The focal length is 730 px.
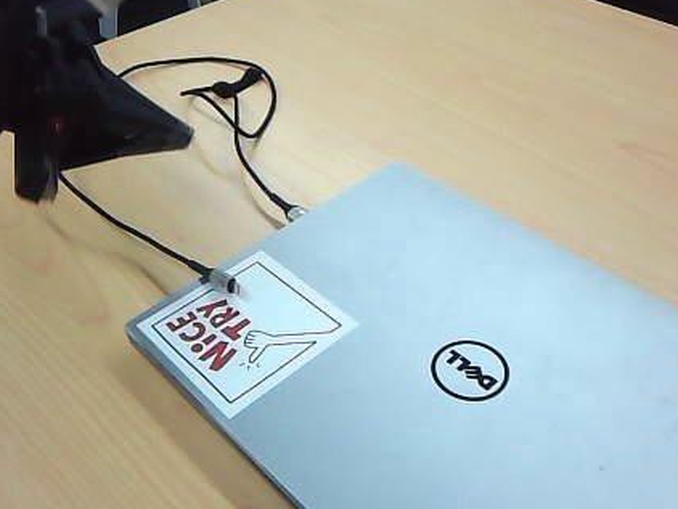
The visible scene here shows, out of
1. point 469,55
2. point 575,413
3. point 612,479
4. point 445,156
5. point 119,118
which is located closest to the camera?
point 612,479

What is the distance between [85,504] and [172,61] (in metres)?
0.463

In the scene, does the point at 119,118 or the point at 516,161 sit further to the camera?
the point at 516,161

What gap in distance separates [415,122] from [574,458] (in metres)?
0.337

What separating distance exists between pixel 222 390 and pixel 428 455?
11.0 centimetres

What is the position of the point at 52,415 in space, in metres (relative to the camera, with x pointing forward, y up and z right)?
(0.394, -0.087, -0.154)

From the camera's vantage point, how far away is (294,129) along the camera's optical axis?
60.2 cm

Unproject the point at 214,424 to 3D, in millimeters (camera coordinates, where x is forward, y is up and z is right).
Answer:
(374, -87, -64)

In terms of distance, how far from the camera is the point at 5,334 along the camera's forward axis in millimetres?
440

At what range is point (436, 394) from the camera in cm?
37.1

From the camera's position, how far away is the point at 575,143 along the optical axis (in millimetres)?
572

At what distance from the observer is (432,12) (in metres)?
0.767

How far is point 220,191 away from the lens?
1.778ft

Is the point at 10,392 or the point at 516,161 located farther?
the point at 516,161

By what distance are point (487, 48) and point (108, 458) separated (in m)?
0.513

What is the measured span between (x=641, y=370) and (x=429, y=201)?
0.174 metres

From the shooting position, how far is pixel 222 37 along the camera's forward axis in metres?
0.736

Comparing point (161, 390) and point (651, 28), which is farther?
point (651, 28)

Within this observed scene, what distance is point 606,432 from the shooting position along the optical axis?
35.1 cm

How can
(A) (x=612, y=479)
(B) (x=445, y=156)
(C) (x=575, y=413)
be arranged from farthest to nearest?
(B) (x=445, y=156) > (C) (x=575, y=413) > (A) (x=612, y=479)

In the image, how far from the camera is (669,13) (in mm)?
1966

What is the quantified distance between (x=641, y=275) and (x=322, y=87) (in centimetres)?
32.6

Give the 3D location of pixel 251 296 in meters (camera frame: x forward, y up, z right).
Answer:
(0.427, -0.025, -0.051)
